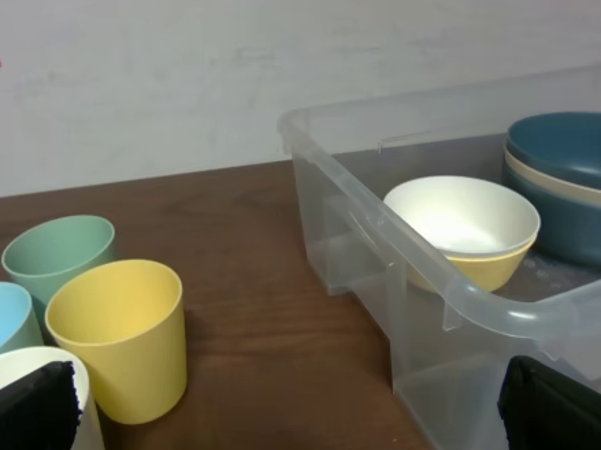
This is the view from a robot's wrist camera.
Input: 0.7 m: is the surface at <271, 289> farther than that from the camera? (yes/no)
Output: No.
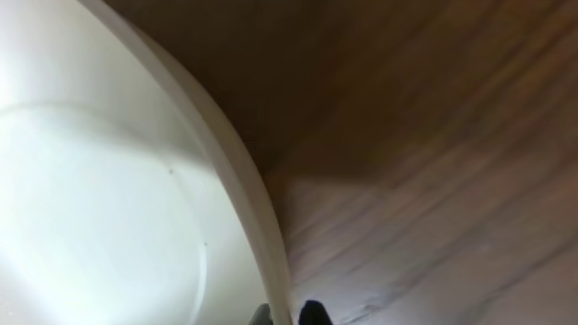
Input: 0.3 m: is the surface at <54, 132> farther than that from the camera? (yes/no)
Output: No.
